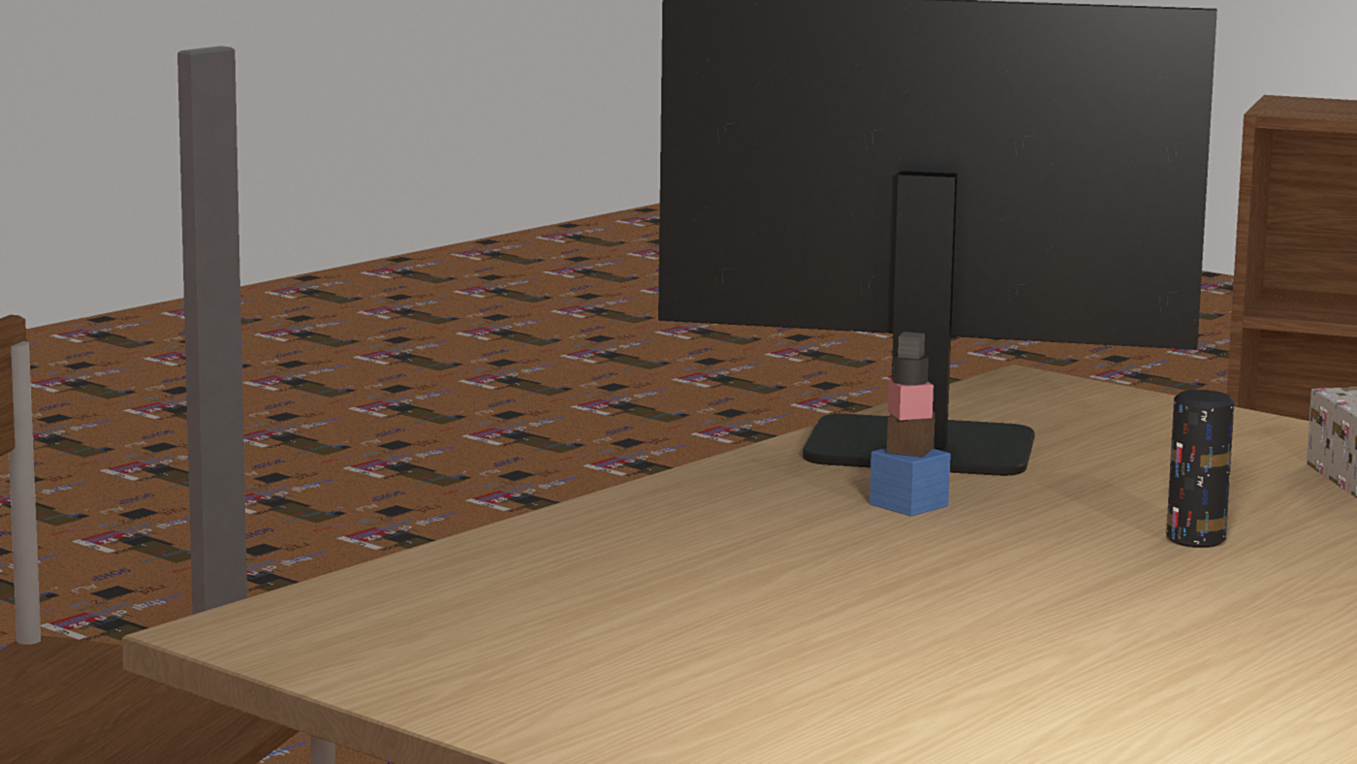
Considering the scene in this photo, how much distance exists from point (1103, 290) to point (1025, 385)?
352 millimetres

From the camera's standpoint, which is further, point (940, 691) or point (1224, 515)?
point (1224, 515)

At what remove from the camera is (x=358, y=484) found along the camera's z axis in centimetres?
579.3

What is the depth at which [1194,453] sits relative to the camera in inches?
101.22

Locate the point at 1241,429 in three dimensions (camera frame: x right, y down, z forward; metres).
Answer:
(0.579, 0.049, 3.000)

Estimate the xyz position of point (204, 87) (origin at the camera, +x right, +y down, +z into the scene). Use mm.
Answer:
(-754, -468, 4637)

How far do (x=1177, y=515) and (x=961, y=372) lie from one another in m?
4.196

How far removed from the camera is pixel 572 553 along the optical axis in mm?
2553

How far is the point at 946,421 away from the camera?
2.875 meters

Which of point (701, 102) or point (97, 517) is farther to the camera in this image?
point (97, 517)

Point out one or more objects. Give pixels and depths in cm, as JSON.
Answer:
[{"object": "cylinder", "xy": [910, 370], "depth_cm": 266.6}]

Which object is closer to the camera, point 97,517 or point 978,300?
point 978,300

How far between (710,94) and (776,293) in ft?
0.682

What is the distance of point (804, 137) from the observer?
285.4 cm

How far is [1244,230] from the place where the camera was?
14.530 feet

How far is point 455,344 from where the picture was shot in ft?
22.920

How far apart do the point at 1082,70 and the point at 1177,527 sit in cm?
47.4

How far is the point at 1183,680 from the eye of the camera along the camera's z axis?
2254 millimetres
